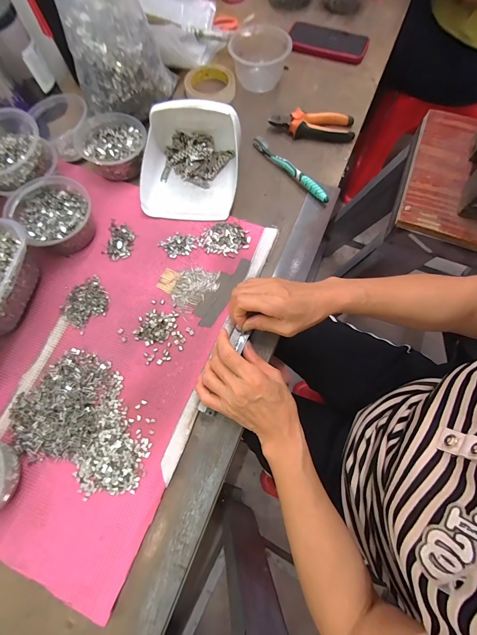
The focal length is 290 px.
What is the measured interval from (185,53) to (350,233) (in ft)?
2.388

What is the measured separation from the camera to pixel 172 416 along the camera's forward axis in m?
0.369

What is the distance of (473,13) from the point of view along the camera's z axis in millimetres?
746

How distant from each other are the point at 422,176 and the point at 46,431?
0.738 metres

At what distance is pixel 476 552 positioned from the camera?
0.651 feet

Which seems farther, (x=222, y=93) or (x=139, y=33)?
(x=222, y=93)

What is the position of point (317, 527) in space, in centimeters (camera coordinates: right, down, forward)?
(8.3, 22.0, 30.1)

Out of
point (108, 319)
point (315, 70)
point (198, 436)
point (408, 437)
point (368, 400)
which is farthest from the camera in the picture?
point (315, 70)

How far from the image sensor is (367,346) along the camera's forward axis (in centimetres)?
54.3

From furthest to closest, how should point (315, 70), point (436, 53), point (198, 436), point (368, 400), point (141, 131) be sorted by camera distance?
point (436, 53), point (315, 70), point (368, 400), point (141, 131), point (198, 436)

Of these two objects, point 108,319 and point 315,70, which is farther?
point 315,70

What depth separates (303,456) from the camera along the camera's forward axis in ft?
1.061

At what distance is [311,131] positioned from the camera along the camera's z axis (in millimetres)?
520

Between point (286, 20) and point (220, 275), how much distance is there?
0.699 metres

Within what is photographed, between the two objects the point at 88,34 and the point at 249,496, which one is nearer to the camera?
the point at 88,34

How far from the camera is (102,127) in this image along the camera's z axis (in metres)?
0.503

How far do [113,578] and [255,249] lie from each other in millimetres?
445

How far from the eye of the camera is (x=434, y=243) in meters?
0.528

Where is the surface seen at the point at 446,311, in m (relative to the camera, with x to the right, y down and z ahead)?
(0.260, -0.008, 0.359)

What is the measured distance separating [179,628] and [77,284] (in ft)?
3.092

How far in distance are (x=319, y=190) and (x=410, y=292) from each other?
21.9 cm

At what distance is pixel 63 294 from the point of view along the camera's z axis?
0.429 metres

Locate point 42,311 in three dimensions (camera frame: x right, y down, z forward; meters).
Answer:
(-0.287, -0.008, 0.421)
